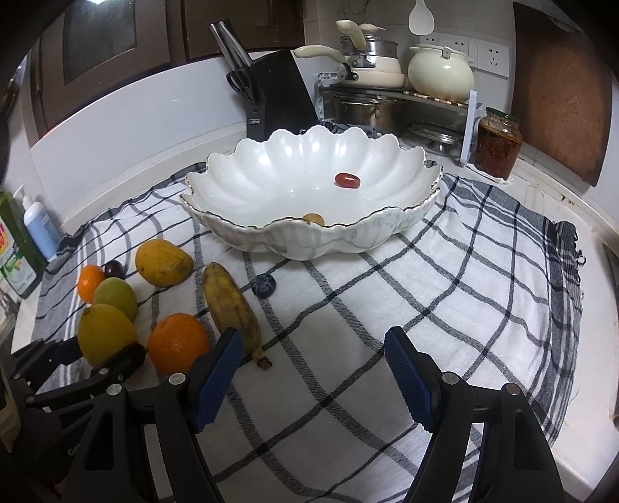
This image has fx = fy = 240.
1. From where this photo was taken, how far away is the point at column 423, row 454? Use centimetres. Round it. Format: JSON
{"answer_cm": 10}
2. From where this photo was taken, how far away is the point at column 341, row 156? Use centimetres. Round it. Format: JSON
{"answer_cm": 34}
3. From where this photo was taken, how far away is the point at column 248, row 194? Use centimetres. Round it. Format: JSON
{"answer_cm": 31}
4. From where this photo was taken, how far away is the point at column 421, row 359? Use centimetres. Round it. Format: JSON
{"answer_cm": 8}
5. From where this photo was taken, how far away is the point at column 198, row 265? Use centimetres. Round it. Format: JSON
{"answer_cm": 23}
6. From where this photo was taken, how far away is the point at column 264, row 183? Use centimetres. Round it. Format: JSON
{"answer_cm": 33}
